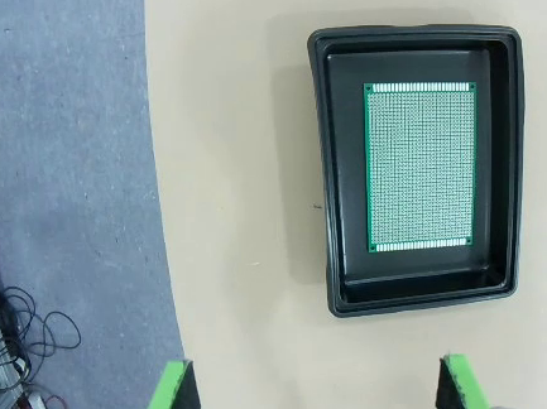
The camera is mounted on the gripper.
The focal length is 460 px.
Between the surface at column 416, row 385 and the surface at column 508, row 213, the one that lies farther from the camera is the surface at column 416, row 385.
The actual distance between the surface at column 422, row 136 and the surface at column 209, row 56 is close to six inches.
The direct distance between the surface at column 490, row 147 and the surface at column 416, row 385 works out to eight inches.
